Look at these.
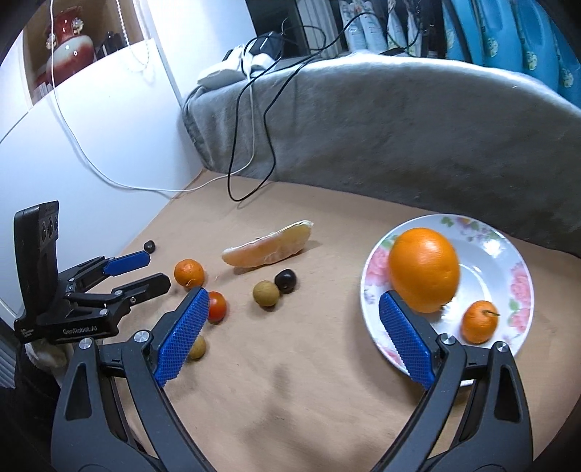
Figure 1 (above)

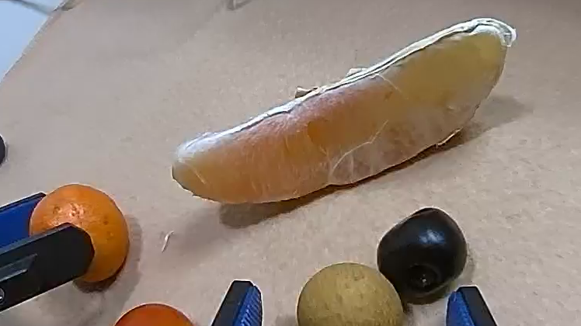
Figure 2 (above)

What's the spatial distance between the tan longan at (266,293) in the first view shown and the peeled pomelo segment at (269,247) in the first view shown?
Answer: Estimated: 6.1cm.
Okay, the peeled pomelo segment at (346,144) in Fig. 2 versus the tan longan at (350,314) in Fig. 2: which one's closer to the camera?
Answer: The tan longan, by the look of it.
